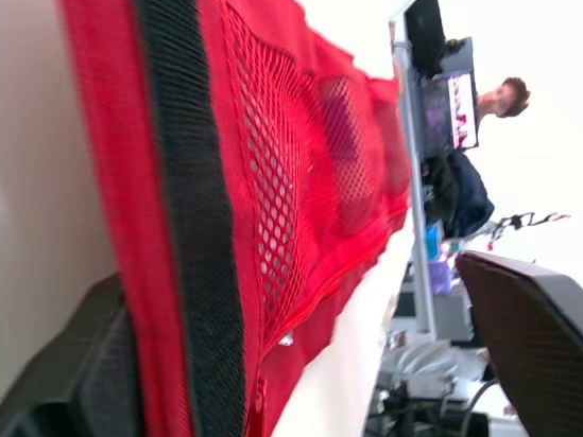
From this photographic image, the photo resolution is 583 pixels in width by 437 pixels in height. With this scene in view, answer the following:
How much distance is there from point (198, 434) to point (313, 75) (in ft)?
0.54

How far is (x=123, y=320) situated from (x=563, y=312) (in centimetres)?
6.8

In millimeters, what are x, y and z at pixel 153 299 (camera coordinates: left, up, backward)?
(22, -13, -65)

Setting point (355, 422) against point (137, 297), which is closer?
point (137, 297)

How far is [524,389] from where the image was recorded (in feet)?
0.25

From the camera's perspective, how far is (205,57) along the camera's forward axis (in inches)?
3.24

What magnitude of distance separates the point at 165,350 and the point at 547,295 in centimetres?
6.3

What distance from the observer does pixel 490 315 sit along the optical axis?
9.1 centimetres

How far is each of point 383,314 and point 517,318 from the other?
0.37m

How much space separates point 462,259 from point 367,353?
11.02 inches

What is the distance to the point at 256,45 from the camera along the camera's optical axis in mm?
125

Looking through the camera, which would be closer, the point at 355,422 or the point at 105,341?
the point at 105,341

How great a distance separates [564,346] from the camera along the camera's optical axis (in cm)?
6.4

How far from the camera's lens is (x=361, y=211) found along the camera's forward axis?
224 millimetres

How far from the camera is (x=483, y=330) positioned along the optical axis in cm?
9.5

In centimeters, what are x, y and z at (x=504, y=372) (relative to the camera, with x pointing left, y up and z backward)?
(-4.3, -3.1, -8.4)

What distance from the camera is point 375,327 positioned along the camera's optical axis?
39.7 centimetres

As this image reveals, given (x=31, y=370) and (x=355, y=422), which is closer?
(x=31, y=370)

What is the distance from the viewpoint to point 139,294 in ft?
0.21

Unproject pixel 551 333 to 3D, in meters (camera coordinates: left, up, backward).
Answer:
(-0.042, -0.018, -0.067)
